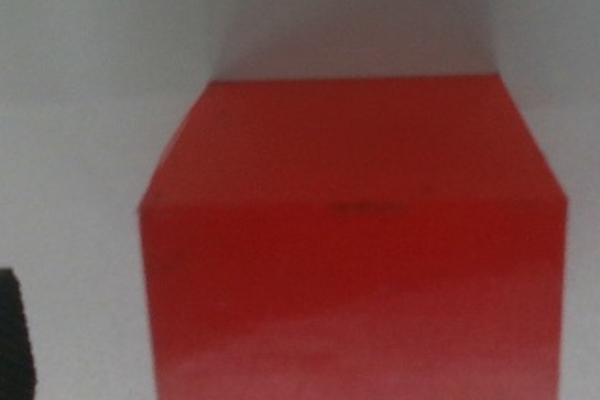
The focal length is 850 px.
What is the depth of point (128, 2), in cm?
14.4
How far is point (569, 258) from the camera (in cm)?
15.4
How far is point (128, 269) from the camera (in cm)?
16.0
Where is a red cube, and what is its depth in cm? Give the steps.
Pixel: (351, 237)
Edges: (141, 242), (563, 242)
Size in pixels = 563 - 141 = 422 px
Actual size ~ 5.2 cm
Distance from the camera = focal length * actual size / size in pixels = 850 * 5.2 / 422 = 10.5 cm
